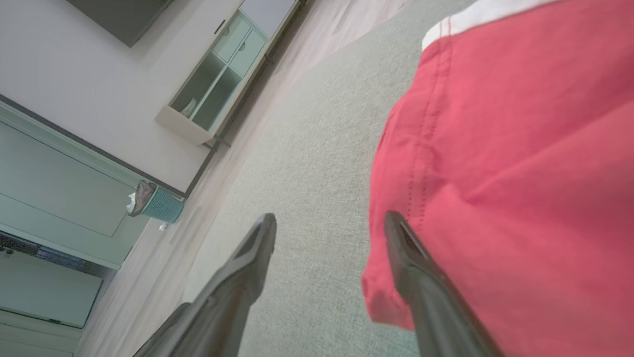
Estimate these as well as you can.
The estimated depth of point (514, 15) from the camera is 0.11 m.
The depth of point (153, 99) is 2.03 m.
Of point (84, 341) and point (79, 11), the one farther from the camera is point (84, 341).
